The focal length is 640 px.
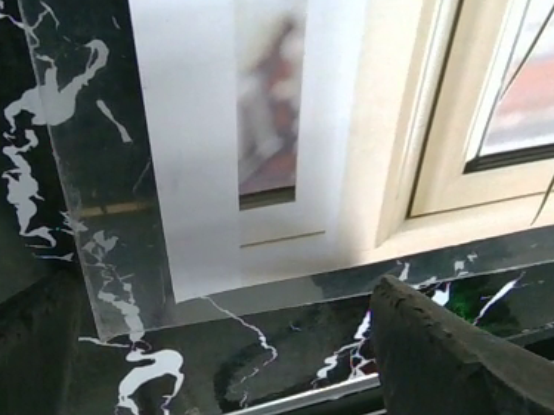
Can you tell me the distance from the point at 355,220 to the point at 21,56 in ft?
0.27

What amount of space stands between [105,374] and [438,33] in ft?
0.42

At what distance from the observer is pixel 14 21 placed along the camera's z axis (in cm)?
9.7

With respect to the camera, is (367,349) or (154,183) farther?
(367,349)

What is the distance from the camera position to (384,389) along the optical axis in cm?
13.9

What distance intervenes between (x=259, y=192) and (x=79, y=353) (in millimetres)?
73

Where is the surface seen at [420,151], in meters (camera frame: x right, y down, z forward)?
(0.030, -0.012, 0.138)

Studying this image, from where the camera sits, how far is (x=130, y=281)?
0.499 feet

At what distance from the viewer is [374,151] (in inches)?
5.28

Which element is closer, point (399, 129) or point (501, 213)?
point (399, 129)

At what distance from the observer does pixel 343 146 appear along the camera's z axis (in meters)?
0.13

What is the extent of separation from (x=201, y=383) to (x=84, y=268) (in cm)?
7.1

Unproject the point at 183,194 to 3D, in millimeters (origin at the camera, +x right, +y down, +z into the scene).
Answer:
(-19, -3, 132)

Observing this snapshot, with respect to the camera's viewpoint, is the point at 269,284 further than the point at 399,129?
Yes

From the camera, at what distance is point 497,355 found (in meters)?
0.10

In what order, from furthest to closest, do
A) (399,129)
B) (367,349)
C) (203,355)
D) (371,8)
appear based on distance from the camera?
(367,349) → (203,355) → (399,129) → (371,8)

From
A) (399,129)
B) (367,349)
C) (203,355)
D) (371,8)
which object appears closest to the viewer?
(371,8)

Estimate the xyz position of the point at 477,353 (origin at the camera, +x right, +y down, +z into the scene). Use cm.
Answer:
(2.9, 2.1, 9.6)

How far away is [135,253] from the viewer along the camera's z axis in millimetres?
145

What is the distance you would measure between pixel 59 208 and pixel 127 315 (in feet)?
0.14

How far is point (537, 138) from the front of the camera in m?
0.14

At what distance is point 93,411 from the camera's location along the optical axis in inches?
7.62

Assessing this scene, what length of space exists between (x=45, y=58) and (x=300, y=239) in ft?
0.23
